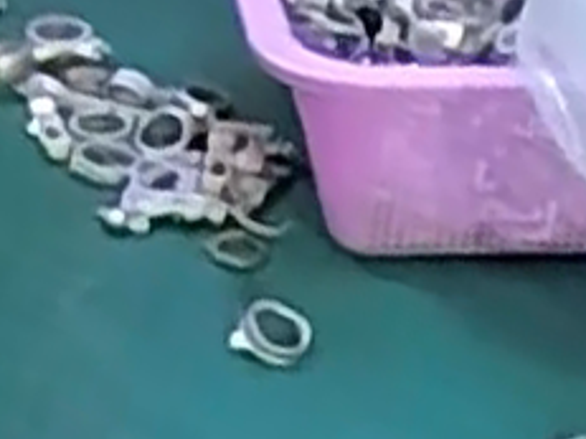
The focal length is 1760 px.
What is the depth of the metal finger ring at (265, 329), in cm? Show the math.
Edges: (237, 319), (308, 351)
Physical span ≈ 2.4 cm
Span in pixels = √((308 - 237)² + (351 - 319)²) = 78 px
Depth = focal length × physical span / span in pixels = 1760 × 2.4 / 78 = 54.2 cm
